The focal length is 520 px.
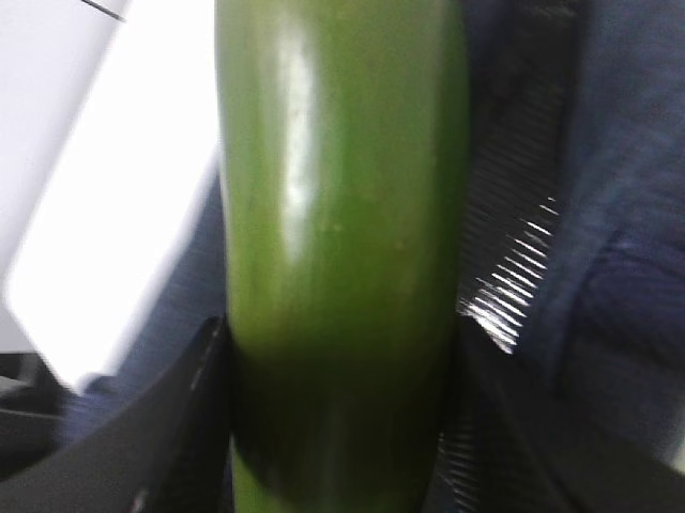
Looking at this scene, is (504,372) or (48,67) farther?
(48,67)

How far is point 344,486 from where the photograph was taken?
0.10m

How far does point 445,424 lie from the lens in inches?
4.34

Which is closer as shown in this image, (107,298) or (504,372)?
(504,372)

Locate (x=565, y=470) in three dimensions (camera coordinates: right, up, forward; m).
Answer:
(0.026, -0.028, 0.064)

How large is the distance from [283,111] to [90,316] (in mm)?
419

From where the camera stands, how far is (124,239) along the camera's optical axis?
429 mm

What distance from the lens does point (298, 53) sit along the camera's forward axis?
0.269 feet

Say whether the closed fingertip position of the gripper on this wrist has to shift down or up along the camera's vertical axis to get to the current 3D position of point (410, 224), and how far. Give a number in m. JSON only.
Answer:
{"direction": "up", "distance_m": 0.028}

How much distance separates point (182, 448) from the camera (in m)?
0.07

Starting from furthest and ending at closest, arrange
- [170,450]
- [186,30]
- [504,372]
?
[186,30] → [504,372] → [170,450]

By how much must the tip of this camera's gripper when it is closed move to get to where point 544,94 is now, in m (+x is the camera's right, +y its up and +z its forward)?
(0.102, 0.097, 0.145)

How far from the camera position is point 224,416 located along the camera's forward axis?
0.10m

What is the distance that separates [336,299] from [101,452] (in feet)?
0.13

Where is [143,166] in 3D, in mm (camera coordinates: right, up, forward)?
(-164, 58, 432)

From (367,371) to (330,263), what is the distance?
22 millimetres

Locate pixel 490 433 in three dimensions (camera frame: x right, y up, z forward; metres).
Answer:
(0.023, -0.031, 0.085)

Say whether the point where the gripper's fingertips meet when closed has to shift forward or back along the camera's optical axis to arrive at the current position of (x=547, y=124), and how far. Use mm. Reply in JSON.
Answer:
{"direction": "forward", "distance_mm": 142}

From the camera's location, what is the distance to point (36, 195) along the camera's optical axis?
0.52 m

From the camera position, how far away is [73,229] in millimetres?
474

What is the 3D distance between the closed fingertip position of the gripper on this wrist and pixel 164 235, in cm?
31.5

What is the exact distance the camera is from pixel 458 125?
9.5 cm

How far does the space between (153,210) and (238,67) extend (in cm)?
35.5

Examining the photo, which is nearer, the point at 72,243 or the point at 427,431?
the point at 427,431

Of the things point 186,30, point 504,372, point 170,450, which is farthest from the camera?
point 186,30

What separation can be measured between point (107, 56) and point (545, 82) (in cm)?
39.6

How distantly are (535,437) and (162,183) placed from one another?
0.39 meters
